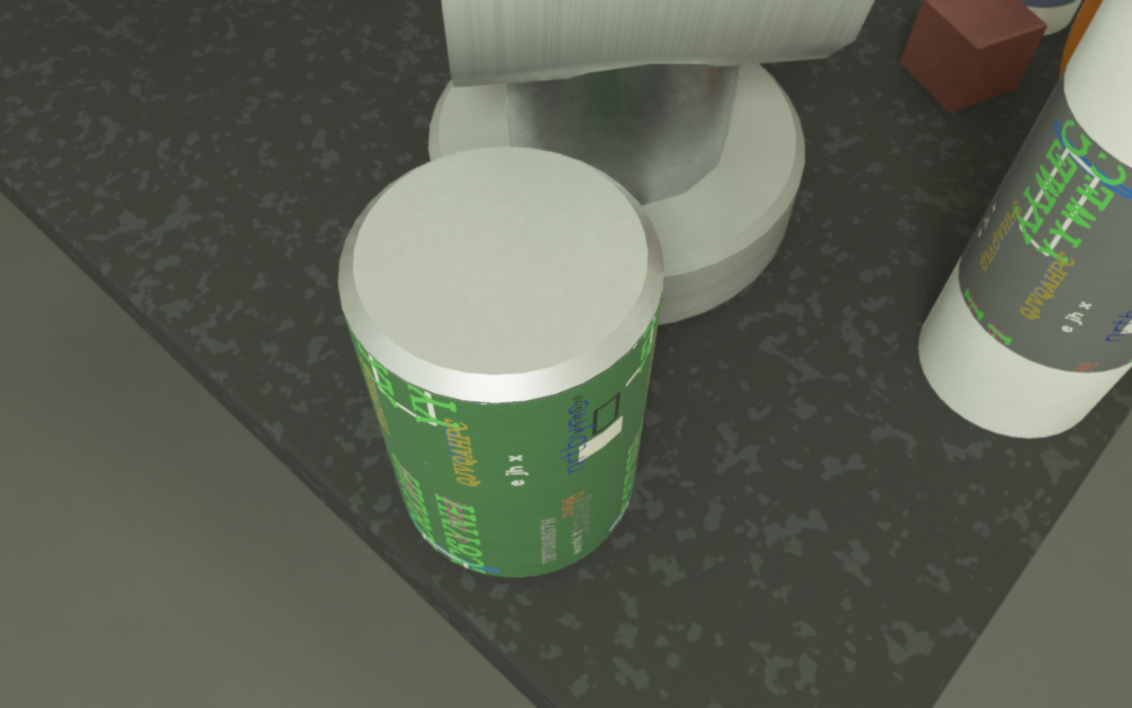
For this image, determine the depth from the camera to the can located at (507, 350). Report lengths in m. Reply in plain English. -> The range from the camera to the can located at (507, 350) is 0.198 meters.
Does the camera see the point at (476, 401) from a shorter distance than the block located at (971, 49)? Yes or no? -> Yes.
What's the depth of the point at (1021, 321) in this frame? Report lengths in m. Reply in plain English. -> In camera coordinates, the point at (1021, 321) has a depth of 0.273 meters.
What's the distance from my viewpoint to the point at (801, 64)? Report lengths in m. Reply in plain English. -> The distance between the lens and the point at (801, 64) is 0.414 meters.
